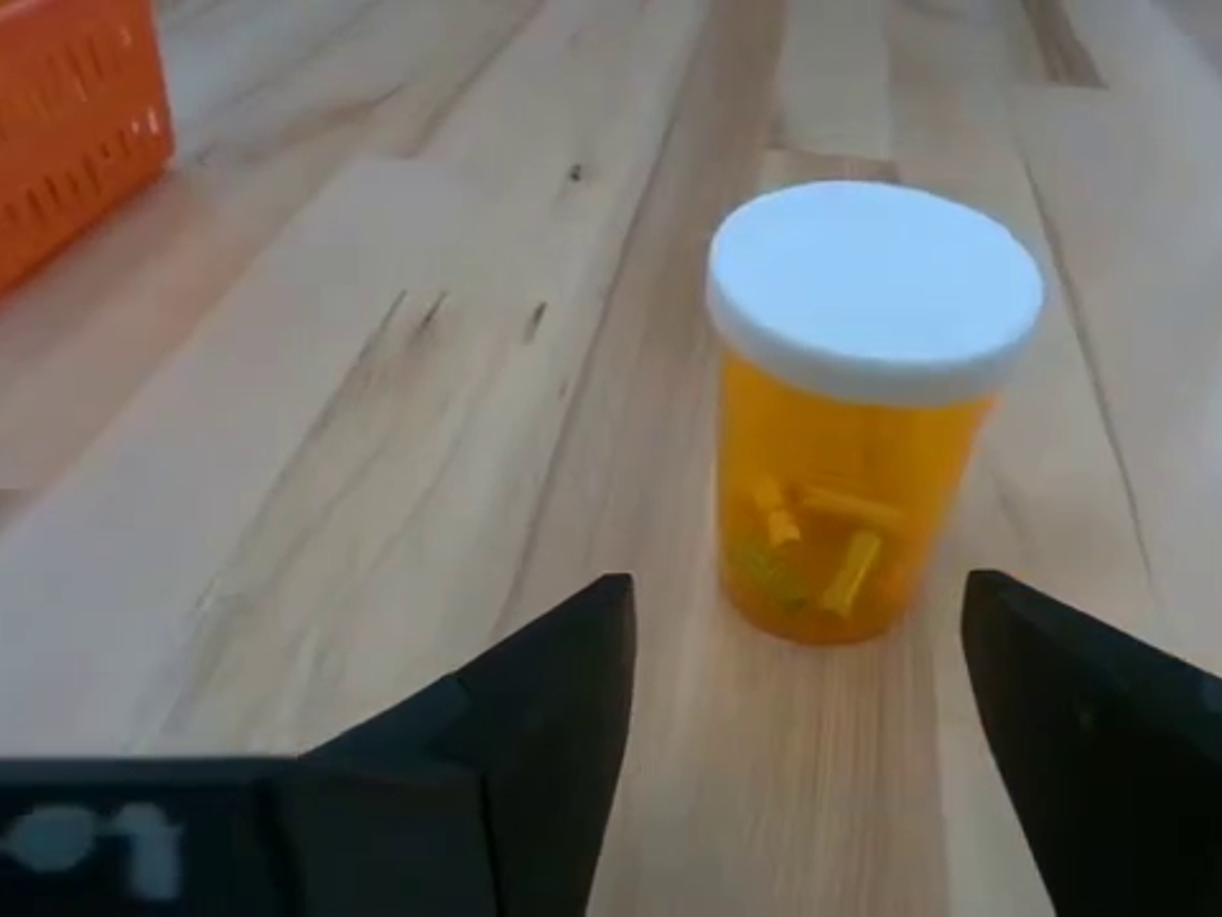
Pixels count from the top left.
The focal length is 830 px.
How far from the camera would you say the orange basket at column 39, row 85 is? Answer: 0.196 m
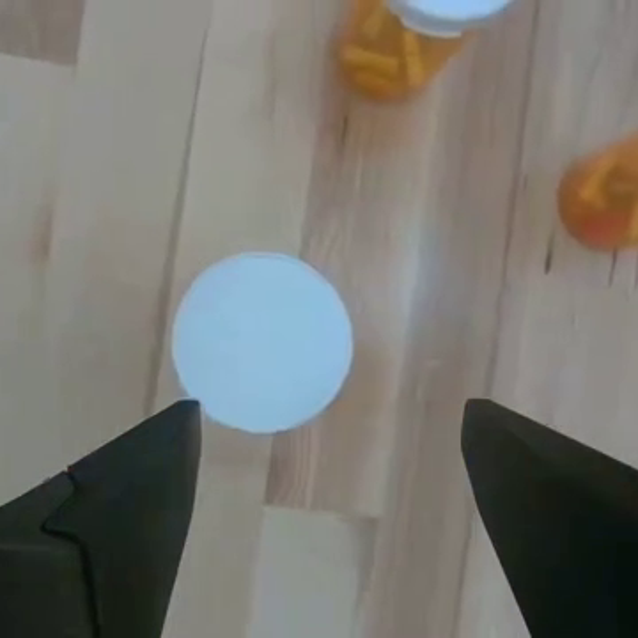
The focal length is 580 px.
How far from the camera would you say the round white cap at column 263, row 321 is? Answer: 0.143 m
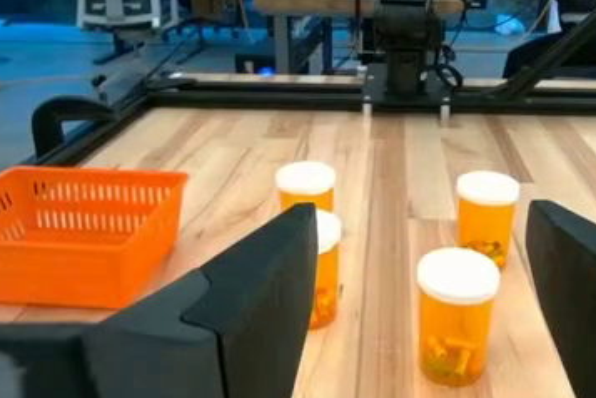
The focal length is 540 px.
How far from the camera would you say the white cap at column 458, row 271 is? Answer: 0.294 m
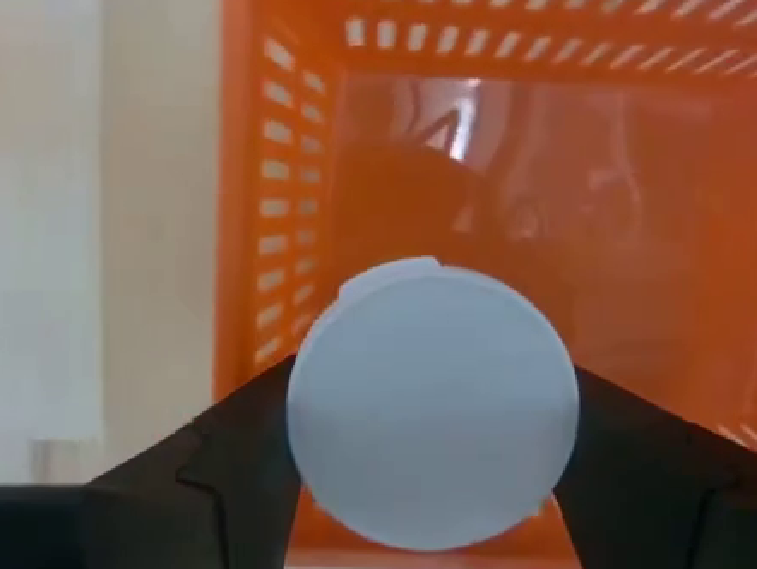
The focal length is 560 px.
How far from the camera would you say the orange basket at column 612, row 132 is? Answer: 0.142 m
